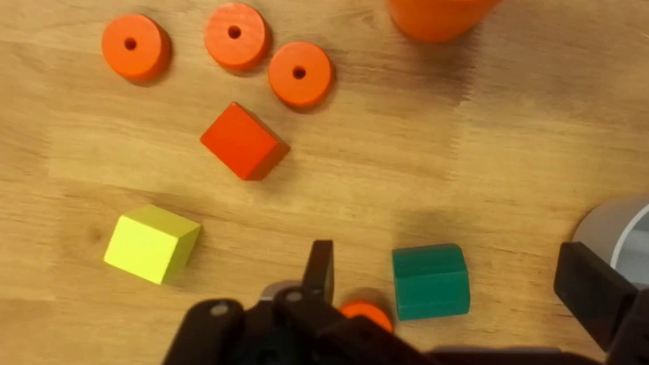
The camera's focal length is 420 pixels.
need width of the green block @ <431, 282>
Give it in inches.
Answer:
1.5
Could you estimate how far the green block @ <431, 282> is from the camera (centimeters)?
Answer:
21.6
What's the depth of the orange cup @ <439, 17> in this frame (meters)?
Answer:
0.190
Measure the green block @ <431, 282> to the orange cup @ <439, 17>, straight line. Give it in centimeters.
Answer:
12.8
